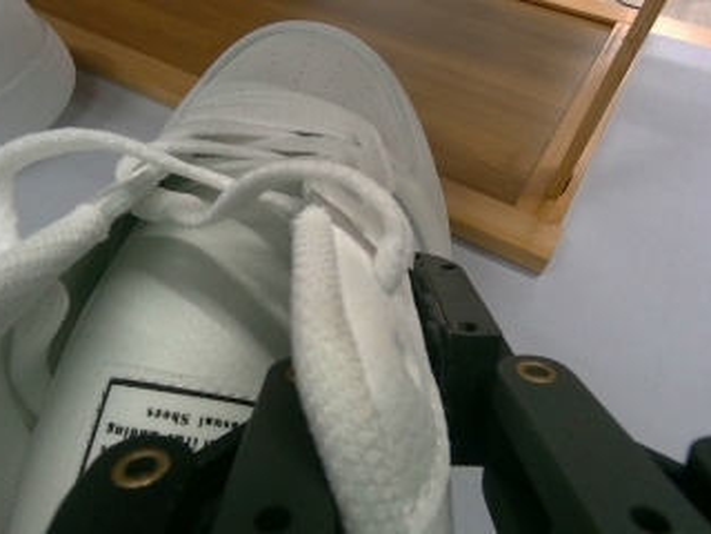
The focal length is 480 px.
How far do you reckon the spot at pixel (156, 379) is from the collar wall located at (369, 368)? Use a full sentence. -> The vector from the spot at pixel (156, 379) to the collar wall located at (369, 368) has a length of 4.7 cm.
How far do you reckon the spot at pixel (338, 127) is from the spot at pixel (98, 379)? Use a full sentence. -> The vector from the spot at pixel (338, 127) to the spot at pixel (98, 379) has a length of 10.9 cm.
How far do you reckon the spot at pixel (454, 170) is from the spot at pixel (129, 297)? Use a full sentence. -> The vector from the spot at pixel (454, 170) to the spot at pixel (129, 297) has a length of 16.1 cm.
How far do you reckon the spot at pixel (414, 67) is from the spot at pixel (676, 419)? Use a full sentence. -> The vector from the spot at pixel (414, 67) to the spot at pixel (676, 419) has a length of 20.7 cm.
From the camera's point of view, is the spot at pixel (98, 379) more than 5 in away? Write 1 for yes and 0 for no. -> 0
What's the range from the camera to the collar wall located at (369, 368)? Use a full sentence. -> The collar wall located at (369, 368) has a depth from the camera of 6.7 cm.
